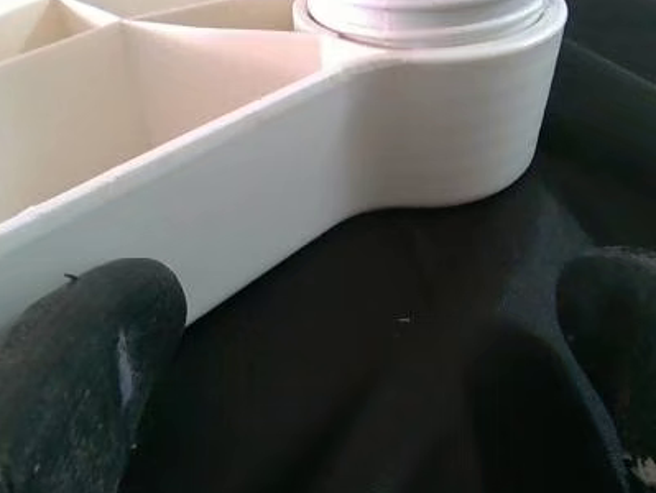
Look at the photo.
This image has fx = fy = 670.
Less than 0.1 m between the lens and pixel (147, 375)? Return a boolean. True
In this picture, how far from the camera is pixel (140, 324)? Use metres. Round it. I'd say 0.08 m.
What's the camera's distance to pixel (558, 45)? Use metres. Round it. 0.12 m from the camera.
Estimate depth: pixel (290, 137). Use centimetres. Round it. I'd estimate 11 cm.
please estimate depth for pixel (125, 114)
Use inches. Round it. Looks like 6 in.
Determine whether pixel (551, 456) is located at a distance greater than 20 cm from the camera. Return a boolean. False
